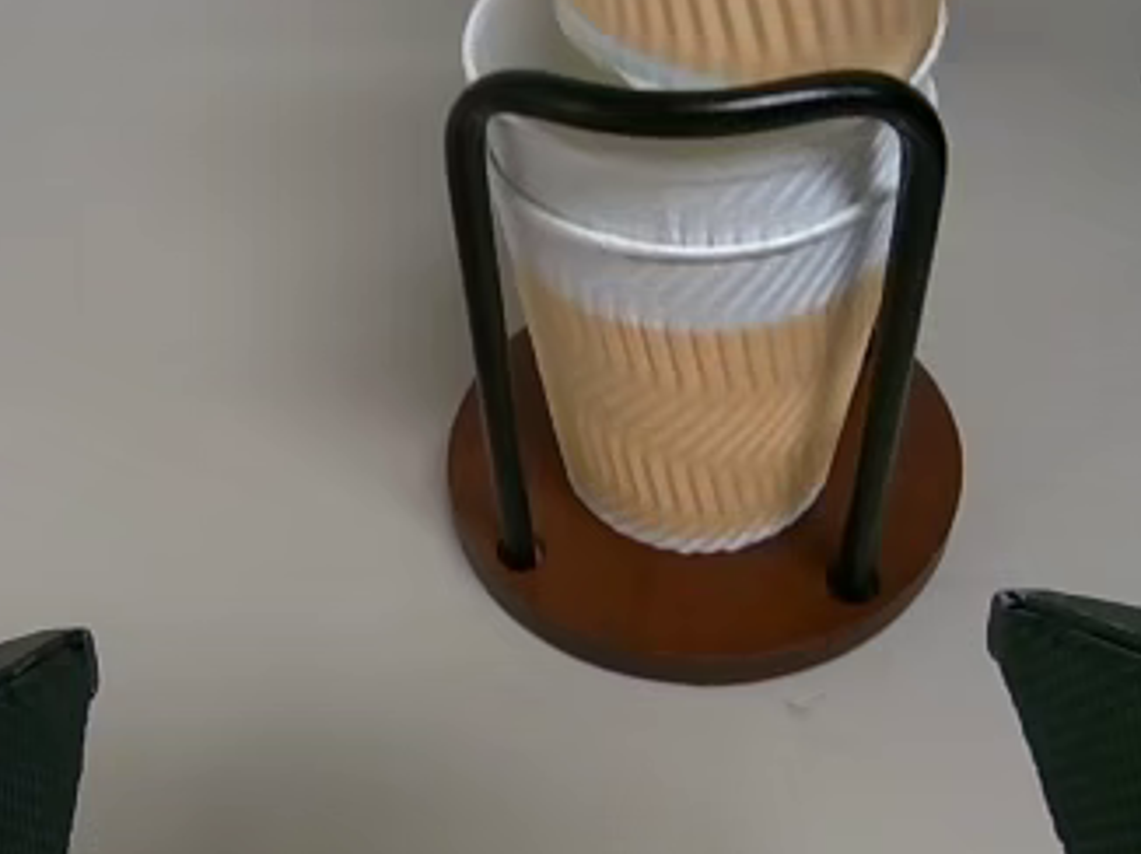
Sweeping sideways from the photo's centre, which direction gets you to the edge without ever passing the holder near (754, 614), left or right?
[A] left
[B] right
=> [A] left
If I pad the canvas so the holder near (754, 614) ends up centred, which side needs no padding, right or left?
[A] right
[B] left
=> [B] left
